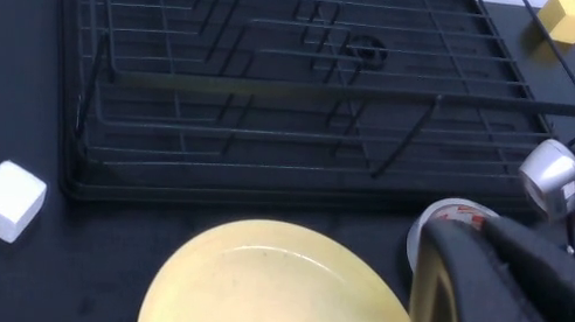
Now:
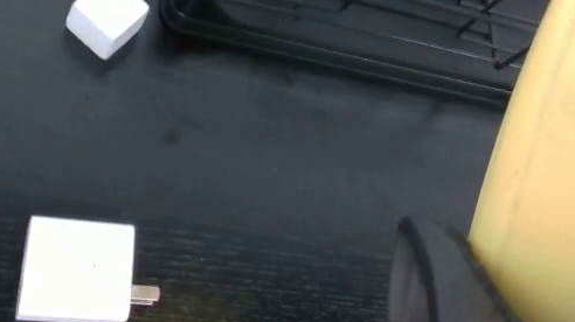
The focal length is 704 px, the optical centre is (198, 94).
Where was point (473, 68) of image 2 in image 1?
[354, 179]
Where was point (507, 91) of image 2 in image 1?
[390, 196]
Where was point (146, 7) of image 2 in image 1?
[44, 185]
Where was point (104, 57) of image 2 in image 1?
[10, 241]
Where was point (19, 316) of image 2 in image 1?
out of view
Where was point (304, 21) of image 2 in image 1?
[194, 167]
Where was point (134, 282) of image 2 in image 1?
out of view
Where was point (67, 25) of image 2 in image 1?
out of view
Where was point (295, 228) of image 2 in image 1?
out of view
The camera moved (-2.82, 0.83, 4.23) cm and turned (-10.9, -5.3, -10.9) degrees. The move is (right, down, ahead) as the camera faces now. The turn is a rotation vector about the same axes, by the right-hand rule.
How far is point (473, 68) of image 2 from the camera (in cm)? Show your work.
Match in image 1: (354, 179)
Lens distortion: small
Without the rotation = (354, 179) rotated by (10.9, 5.3, 10.9) degrees = (415, 80)
Shift in x = 415 - 473 = -58 px
Pixels from centre = 415 - 198 = 217 px
Depth = (focal length * move right - pixels from centre * move ahead) / shift = (704 * (-2.82) - 217 * 4.23) / (-58) = (-1985.28 - 917.91) / (-58) = -2903.19 / (-58) = 50.1 cm
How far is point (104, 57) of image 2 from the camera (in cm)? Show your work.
Match in image 1: (10, 241)
Lens distortion: small
Without the rotation = (10, 241) rotated by (10.9, 5.3, 10.9) degrees = (70, 74)
Shift in x = 70 - 104 = -34 px
Pixels from centre = 70 - 198 = -128 px
Depth = (focal length * move right - pixels from centre * move ahead) / shift = (704 * (-2.82) - (-128) * 4.23) / (-34) = (-1985.28 - (-541.44)) / (-34) = -1443.84 / (-34) = 42.5 cm
